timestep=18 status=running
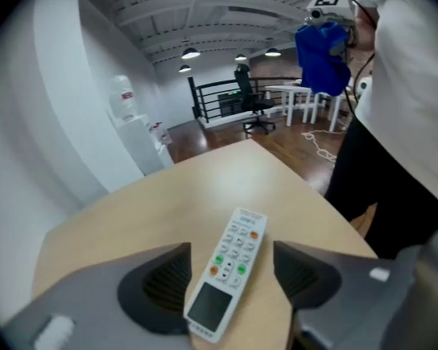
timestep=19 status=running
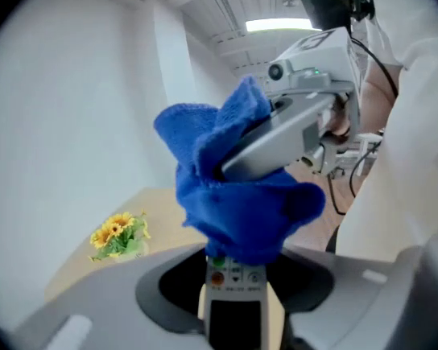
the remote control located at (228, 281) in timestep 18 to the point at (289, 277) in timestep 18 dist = 2.2 inches
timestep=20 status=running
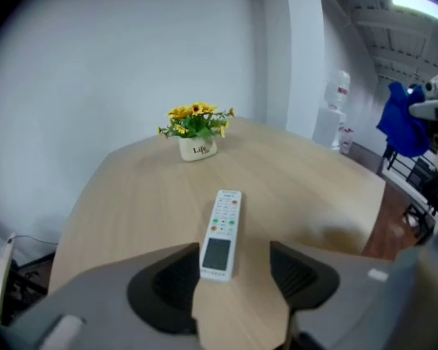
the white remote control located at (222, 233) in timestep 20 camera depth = 6.7 inches
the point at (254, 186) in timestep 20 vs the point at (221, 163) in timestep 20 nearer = the point at (254, 186) in timestep 20
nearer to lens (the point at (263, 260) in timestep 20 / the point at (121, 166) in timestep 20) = the point at (263, 260) in timestep 20
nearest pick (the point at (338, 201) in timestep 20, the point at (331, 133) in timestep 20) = the point at (338, 201) in timestep 20
